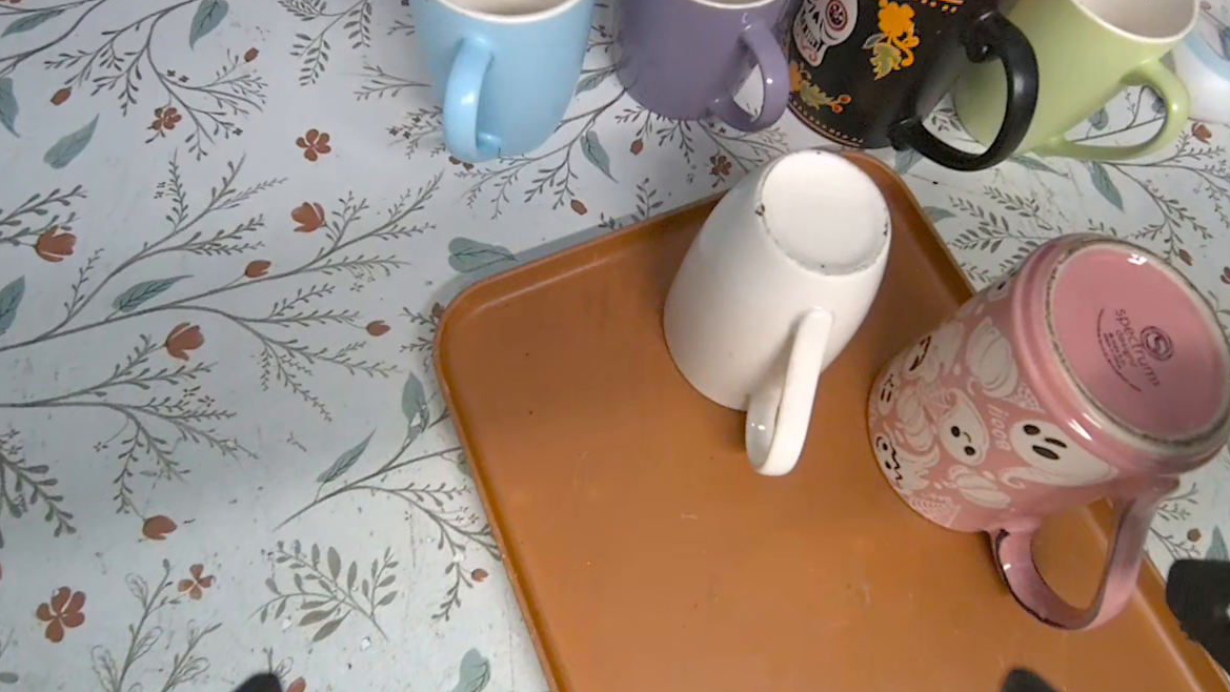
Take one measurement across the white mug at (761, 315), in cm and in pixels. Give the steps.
Real size ≈ 11.6 cm
Edge pixels: (719, 404), (837, 156)
Apparent size = √((837 − 719)² + (404 − 156)²) = 275 px
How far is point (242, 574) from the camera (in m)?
0.280
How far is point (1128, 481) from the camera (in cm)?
24.3
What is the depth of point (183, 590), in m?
0.274
